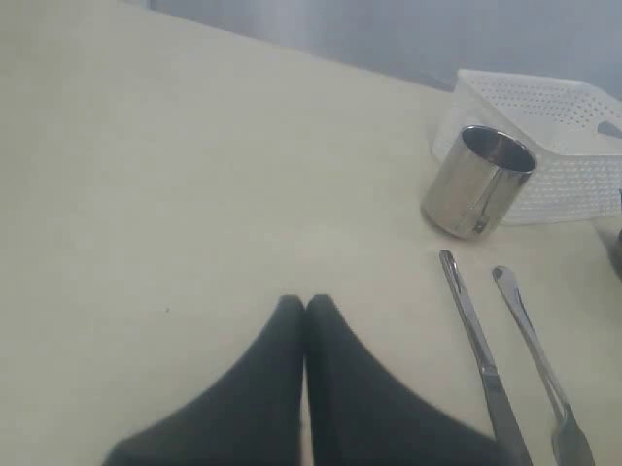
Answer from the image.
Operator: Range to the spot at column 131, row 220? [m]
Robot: 0.335
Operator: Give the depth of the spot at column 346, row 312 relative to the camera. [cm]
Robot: 32.4
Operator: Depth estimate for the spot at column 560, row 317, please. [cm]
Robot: 37.8
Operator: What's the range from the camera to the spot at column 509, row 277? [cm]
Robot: 39.9
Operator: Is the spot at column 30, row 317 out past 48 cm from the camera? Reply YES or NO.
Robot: NO.
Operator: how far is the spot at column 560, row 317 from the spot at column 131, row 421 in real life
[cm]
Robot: 31.7
